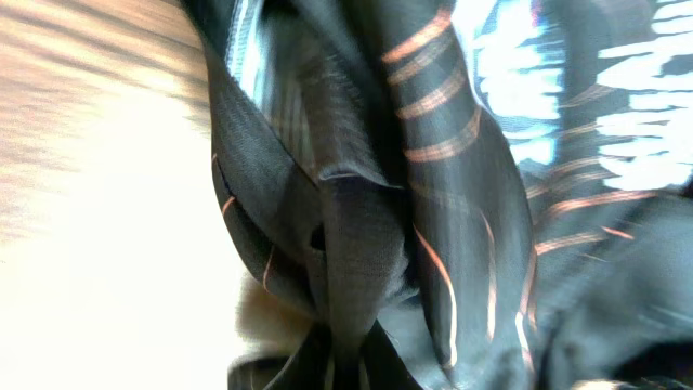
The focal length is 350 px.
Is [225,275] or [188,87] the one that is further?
[225,275]

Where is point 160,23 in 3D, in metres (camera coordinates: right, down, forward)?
(-0.046, -0.042, 0.085)

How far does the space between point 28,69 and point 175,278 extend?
74 mm

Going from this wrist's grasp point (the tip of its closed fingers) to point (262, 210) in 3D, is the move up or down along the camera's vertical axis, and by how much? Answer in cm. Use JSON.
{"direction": "up", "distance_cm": 2.9}

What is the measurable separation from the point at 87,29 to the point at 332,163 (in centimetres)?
6.9

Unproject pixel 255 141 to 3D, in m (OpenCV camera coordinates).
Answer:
(-0.027, -0.016, 0.103)

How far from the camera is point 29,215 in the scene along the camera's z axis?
0.101 metres

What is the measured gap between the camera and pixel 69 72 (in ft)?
0.282

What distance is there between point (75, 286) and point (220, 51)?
0.093 metres

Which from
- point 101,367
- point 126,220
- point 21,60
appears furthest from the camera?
point 101,367

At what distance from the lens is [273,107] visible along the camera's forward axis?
0.337ft

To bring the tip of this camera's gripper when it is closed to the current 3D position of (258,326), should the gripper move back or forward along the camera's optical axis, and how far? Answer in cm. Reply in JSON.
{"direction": "forward", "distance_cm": 4.9}

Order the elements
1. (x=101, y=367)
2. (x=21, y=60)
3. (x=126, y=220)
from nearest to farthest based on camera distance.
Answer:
1. (x=21, y=60)
2. (x=126, y=220)
3. (x=101, y=367)

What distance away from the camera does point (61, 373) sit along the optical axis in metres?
0.134

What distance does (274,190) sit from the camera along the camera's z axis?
10.9 centimetres

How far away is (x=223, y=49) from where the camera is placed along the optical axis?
9.0 centimetres

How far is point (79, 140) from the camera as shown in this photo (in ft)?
0.309

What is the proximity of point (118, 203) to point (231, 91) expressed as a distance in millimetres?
49

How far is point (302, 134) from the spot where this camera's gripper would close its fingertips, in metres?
0.055

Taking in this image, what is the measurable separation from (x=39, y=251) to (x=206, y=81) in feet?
0.250

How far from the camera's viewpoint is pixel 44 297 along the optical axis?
11.6 cm

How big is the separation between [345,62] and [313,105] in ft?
0.051

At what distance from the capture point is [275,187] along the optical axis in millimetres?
109

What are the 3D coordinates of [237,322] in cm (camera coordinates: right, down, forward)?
(-4.4, 5.1, 14.1)

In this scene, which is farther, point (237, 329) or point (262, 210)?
point (237, 329)

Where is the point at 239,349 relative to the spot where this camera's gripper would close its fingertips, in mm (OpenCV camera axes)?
(-45, 31, 54)

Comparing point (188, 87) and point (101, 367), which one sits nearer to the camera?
point (188, 87)
